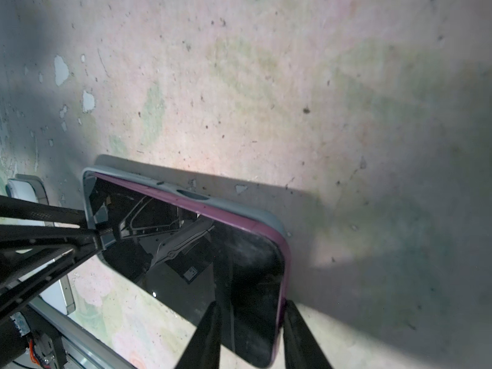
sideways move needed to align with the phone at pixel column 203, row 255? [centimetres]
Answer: 2.2 cm to the left
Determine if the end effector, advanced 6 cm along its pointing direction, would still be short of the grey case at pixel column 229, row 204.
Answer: no
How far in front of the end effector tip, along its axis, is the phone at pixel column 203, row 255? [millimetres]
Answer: 21 mm
